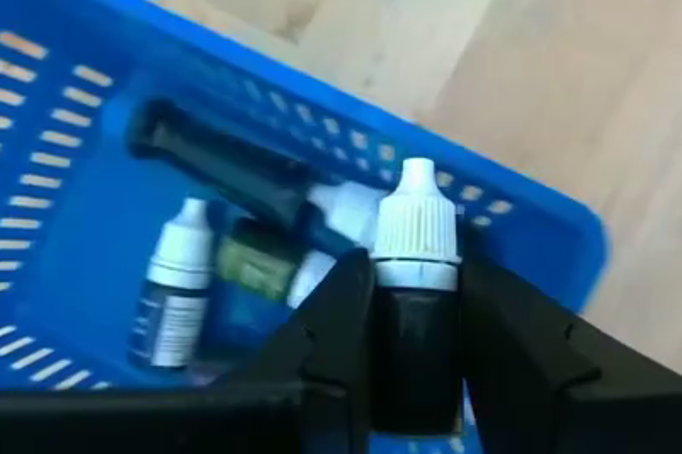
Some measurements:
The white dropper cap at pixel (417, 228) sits 1.6cm from the gripper's fingertips.
